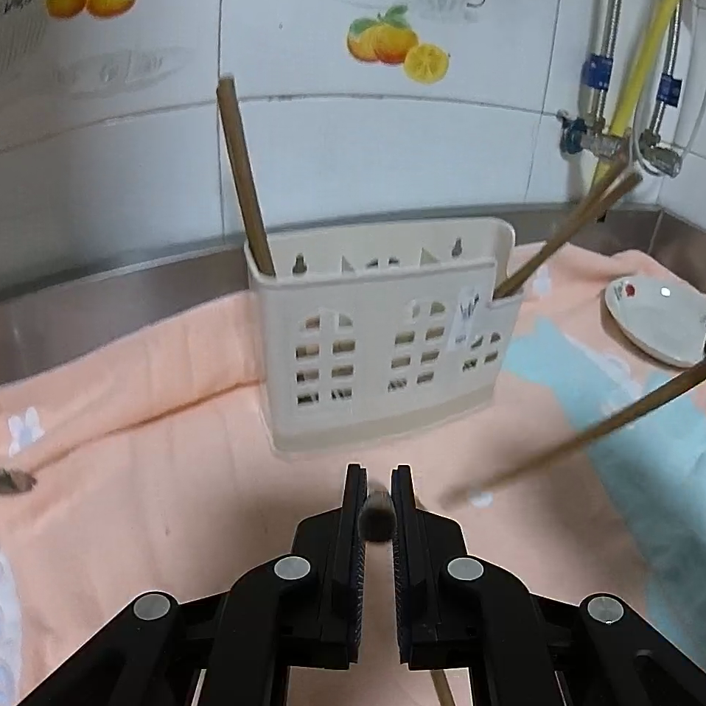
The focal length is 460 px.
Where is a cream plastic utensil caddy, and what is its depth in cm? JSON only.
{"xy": [385, 335], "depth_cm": 27.4}
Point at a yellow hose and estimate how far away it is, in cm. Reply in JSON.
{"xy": [623, 116], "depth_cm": 43.3}
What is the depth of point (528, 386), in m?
0.40
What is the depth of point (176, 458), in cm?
29.6
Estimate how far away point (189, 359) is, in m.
0.32
